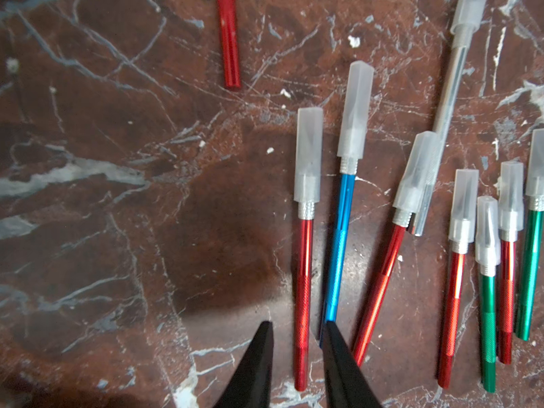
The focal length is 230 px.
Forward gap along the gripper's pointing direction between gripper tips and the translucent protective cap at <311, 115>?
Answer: 48 mm
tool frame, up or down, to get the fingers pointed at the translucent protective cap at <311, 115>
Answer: up
